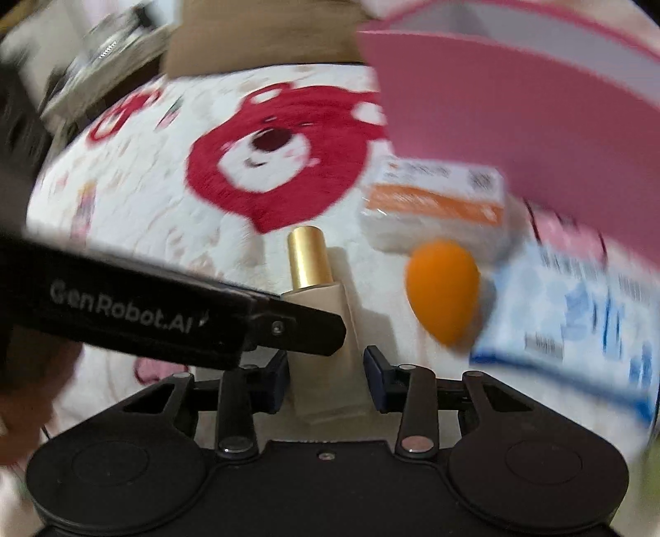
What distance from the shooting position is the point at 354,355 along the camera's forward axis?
0.409ft

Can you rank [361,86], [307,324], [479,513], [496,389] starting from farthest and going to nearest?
[361,86] → [307,324] → [496,389] → [479,513]

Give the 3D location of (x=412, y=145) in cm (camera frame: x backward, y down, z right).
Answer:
(-16.6, -8.9, 5.4)

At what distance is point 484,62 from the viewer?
95 millimetres

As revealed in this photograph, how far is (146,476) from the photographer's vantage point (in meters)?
0.04

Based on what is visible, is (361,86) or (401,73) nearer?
(401,73)

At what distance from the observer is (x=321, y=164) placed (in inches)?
9.11

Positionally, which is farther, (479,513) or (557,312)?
(557,312)

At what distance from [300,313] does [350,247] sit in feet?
0.29

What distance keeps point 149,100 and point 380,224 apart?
1.840ft

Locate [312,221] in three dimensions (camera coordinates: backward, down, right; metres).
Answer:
(-0.204, -0.048, -0.009)

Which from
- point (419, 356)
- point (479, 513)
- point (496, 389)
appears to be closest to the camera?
point (479, 513)

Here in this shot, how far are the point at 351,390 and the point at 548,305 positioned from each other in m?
0.10

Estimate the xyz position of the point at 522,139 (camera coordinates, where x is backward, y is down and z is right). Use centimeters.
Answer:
(-12.3, -8.1, 10.5)

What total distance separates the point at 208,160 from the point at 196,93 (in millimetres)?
216

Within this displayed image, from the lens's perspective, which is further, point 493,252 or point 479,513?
point 493,252

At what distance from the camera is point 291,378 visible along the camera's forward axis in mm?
121

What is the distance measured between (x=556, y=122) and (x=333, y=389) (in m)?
0.17

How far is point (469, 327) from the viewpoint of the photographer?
0.14 meters

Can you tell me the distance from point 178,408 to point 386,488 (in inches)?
2.18

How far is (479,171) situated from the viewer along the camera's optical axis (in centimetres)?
15.0

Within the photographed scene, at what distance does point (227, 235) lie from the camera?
22.3cm

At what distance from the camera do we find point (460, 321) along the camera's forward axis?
12.9cm
